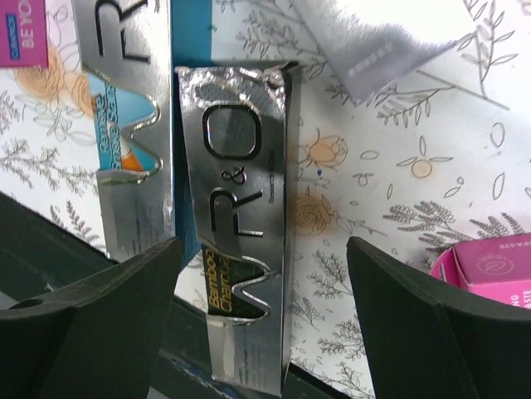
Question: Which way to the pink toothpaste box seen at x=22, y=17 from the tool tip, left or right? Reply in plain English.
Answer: Measured against the claw, the pink toothpaste box seen at x=22, y=17 lies left.

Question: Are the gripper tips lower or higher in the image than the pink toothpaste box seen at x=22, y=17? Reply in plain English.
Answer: The gripper tips are lower in the image.

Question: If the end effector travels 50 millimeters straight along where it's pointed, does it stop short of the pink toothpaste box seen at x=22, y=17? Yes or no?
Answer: Yes.

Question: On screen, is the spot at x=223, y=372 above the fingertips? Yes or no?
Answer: No.

